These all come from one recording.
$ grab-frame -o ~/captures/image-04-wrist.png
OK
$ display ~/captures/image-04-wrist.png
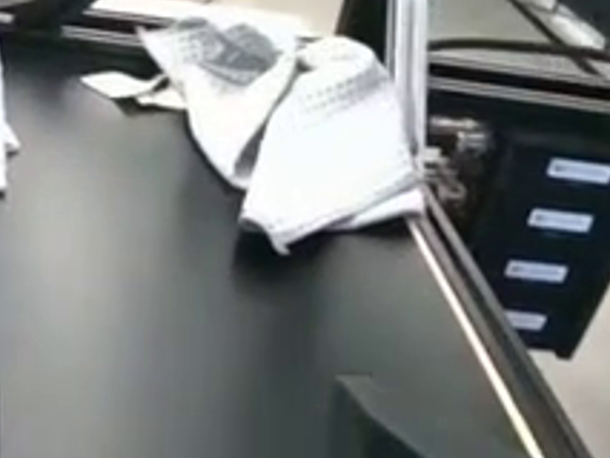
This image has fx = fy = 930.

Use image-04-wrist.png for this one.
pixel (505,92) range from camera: 711 millimeters
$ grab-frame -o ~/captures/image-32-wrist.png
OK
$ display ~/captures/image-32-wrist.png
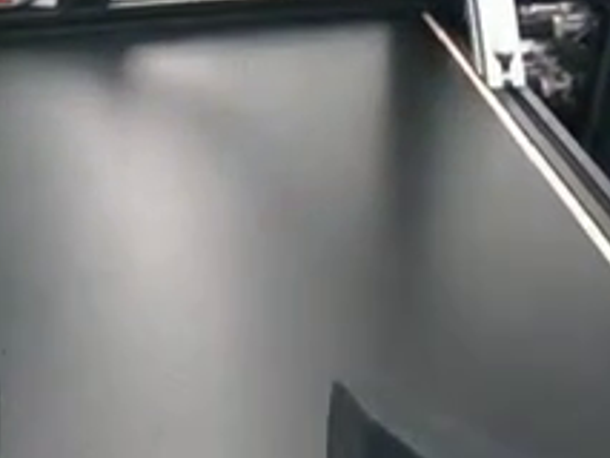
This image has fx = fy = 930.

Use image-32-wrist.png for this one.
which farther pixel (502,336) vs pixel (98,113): pixel (98,113)
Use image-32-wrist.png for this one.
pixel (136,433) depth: 317 millimeters
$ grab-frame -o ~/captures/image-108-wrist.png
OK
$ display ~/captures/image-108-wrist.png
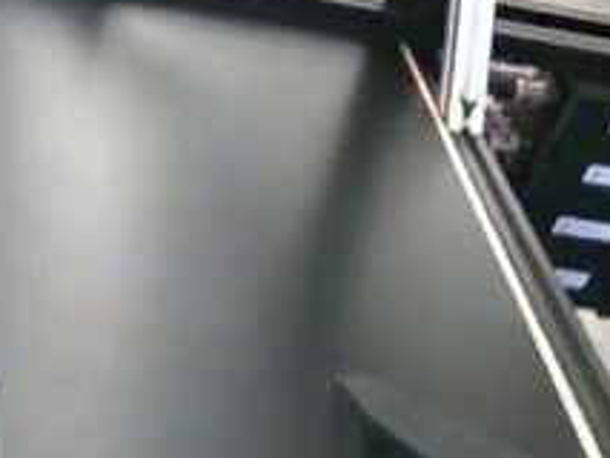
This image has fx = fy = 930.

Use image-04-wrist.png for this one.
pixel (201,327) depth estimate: 395 millimeters
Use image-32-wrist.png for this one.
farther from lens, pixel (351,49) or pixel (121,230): pixel (351,49)
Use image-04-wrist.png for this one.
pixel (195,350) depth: 380 millimeters
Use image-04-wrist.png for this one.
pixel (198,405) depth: 353 millimeters
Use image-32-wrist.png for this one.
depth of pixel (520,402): 347 millimeters
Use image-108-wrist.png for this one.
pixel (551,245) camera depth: 741 millimeters
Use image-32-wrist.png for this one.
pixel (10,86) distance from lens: 519 millimeters
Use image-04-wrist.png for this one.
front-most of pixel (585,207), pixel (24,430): pixel (24,430)
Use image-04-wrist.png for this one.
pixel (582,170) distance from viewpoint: 720 millimeters
